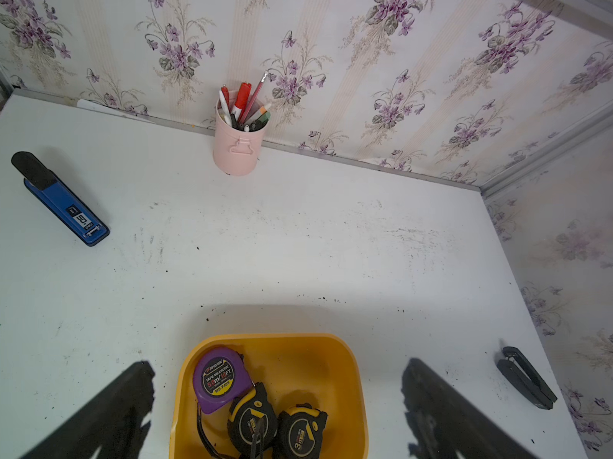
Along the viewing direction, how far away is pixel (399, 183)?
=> It's 68.9 cm away.
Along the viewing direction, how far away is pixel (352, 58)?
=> It's 46.6 cm away.
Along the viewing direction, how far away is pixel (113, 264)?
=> It's 36.5 cm away.
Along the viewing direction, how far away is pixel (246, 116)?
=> It's 45.6 cm away.
